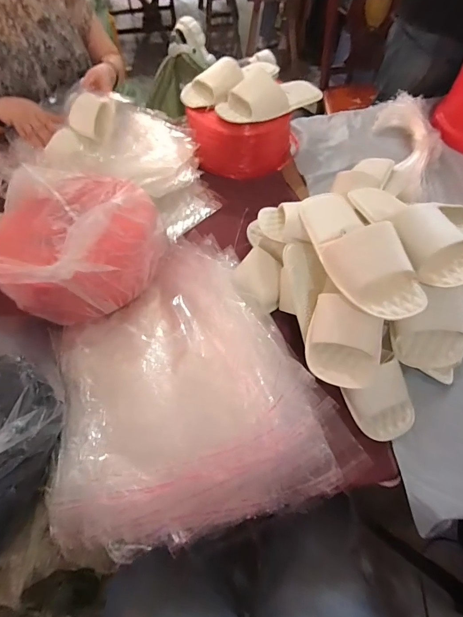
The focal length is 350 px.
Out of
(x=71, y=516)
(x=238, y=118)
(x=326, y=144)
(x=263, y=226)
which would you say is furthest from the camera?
(x=326, y=144)

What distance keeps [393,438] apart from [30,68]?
1149 millimetres

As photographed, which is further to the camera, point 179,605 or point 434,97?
point 434,97

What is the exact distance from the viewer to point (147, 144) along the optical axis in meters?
0.846

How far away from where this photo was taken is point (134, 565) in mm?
545

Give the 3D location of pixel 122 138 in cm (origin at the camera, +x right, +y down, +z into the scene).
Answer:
(-25.3, -39.4, 81.6)

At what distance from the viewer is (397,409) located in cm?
54.8

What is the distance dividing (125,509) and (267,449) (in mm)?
199

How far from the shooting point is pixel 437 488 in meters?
0.506

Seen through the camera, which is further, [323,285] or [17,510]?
[323,285]

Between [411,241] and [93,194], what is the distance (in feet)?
1.796

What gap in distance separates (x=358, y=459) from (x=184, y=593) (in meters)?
0.317

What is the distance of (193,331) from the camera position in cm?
57.8

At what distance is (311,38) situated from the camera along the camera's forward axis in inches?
87.08

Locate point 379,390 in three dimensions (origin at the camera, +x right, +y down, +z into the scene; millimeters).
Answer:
(221, 122, 529)

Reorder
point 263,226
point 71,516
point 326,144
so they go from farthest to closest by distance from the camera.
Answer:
point 326,144, point 263,226, point 71,516

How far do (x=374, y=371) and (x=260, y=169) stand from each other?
58.5 cm

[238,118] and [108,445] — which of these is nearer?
[108,445]

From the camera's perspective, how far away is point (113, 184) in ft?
2.186

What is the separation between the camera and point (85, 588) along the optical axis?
27.25 inches

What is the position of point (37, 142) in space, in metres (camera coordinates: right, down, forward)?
(-0.472, -0.403, 0.854)

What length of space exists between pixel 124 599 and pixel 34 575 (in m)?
0.148

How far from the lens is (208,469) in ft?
1.527
